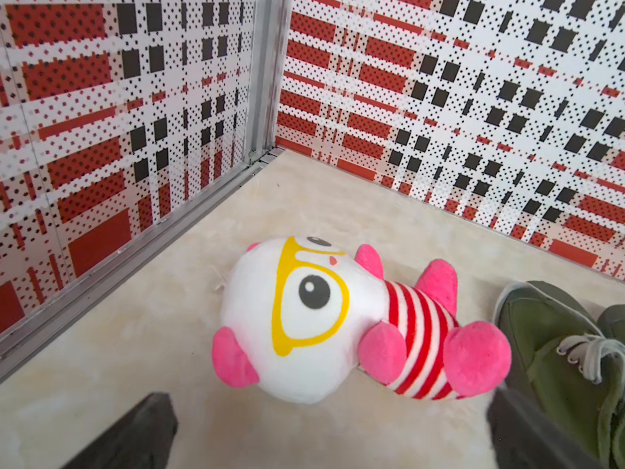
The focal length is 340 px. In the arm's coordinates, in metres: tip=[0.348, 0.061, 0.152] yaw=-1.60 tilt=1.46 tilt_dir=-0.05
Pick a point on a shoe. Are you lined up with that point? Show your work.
Shoe: pixel (575, 371)
Spot straight below the gripper: below the image
Offset right in the image ≈ 0.215 m
Offset up in the image ≈ 0.103 m
Image right, in the arm's axes = (cos(yaw), sin(yaw)) = (cos(-1.60), sin(-1.60)) = (-0.029, -1.000)
Image up, in the arm's axes = (-sin(yaw), cos(yaw)) = (1.000, -0.029)
Move = offset right * image right + offset up * image up = 0.215 * (-0.029, -1.000) + 0.103 * (1.000, -0.029) = (0.097, -0.218) m
Goal = tip + move = (0.348, 0.061) + (0.097, -0.218) = (0.445, -0.157) m
Length of the move = sqrt(0.097^2 + (-0.218)^2) = 0.239 m
Lined up (within 0.02 m)? 0.239 >= 0.02, so no
